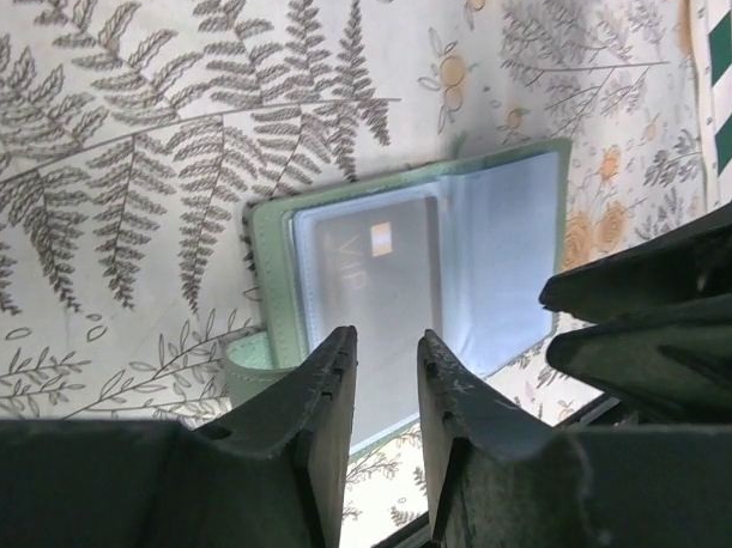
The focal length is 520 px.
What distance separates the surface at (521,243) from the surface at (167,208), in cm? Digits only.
14.9
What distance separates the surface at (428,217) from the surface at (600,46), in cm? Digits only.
14.3
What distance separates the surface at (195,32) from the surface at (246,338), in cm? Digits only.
8.8
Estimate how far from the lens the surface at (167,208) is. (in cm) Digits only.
14.2
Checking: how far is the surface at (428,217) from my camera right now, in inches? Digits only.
7.4
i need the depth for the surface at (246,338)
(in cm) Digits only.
16.4
